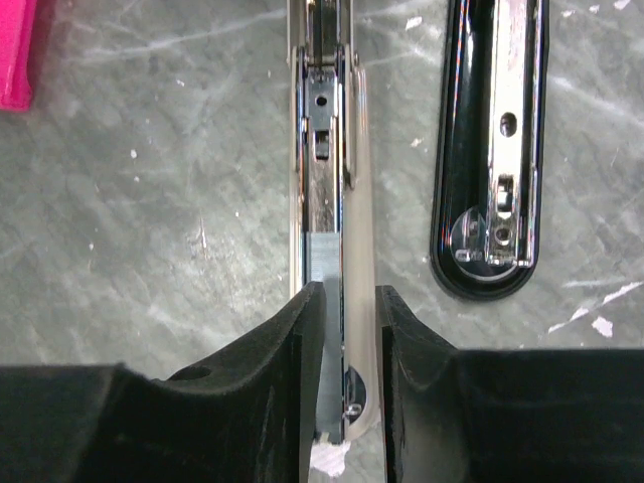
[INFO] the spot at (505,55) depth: 141 mm
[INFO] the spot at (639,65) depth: 158 mm
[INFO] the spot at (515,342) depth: 169 mm
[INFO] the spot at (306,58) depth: 156 mm
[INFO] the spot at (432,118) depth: 173 mm
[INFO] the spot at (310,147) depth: 156 mm
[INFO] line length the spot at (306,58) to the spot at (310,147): 31 mm
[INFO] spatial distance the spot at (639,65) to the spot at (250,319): 188 mm
